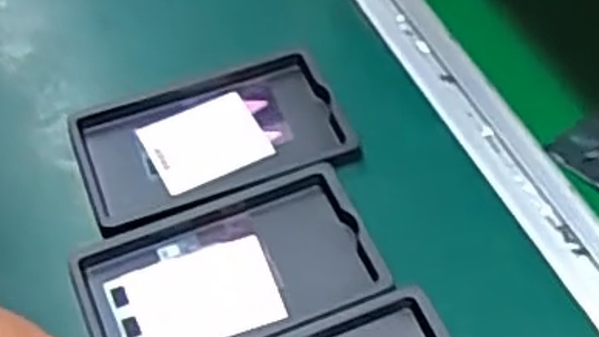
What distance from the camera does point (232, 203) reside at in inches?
21.46

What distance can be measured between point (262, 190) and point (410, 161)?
10.9 centimetres

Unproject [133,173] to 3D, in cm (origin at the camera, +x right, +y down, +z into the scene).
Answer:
(-9.9, 0.3, 56.8)

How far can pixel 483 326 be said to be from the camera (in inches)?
22.31

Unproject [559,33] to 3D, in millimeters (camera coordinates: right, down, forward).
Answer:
(178, -93, 663)

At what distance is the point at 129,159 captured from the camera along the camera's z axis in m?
0.57

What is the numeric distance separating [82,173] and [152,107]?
5.9cm

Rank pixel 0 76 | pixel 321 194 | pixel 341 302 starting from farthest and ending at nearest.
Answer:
pixel 0 76 > pixel 321 194 > pixel 341 302

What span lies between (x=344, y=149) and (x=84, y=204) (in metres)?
0.16

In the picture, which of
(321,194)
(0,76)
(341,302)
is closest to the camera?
(341,302)

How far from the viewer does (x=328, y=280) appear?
0.51 m

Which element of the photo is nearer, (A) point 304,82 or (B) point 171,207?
(B) point 171,207

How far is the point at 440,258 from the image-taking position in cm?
58.9

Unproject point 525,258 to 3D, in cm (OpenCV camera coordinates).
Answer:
(13.3, 5.3, 56.0)

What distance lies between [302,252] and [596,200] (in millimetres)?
174

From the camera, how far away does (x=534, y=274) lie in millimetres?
556

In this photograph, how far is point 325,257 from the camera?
1.725ft

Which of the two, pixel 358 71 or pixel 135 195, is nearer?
pixel 135 195

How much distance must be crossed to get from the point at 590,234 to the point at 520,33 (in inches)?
7.22

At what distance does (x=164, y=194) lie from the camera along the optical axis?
55.8cm

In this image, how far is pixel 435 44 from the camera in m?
0.63

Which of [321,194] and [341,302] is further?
[321,194]

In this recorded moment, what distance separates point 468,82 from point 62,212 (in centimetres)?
26.6
